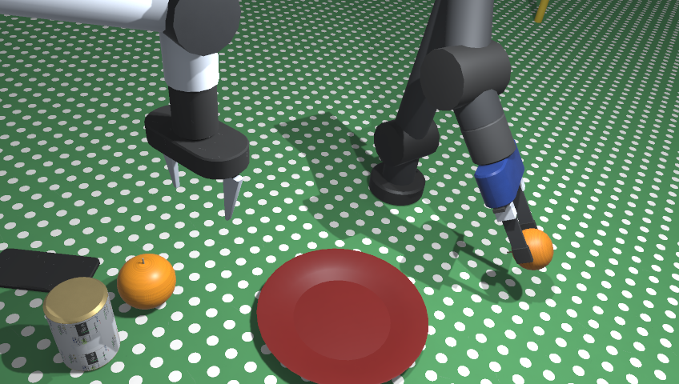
- I'd like the distance from the camera to the phone at 42,269. No need to be exact.
- about 0.81 m
- I'd like the distance from the camera to the plate at 342,318. No need to be exact.
- about 0.80 m
- I'd like the distance from the camera to point 229,142. No need to be exact.
- about 0.52 m
- I'd like the distance from the camera to the can at 82,323. No need to be exact.
- about 0.64 m
- I'd like the distance from the camera to point 155,164. No need to be exact.
- about 1.06 m
- I'd like the distance from the camera to point 218,296. No need to be exact.
- about 0.82 m
- please estimate depth for point 339,67
No need to be exact.
- about 1.49 m
- camera-to-point 311,11 minus camera-to-point 347,212? No need to be exact.
- about 0.80 m
